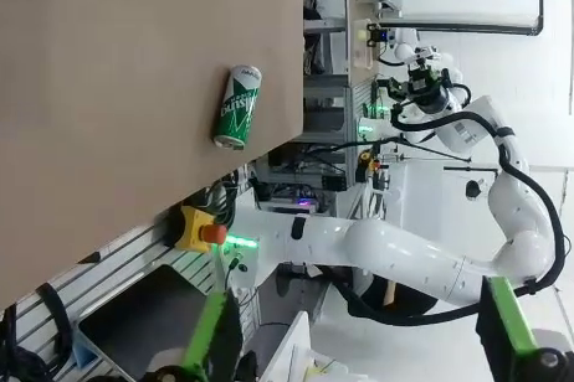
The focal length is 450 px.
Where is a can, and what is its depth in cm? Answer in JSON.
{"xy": [242, 86], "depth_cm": 68.6}
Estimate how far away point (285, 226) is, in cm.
99.5
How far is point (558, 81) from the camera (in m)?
4.126
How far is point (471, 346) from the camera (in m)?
3.681
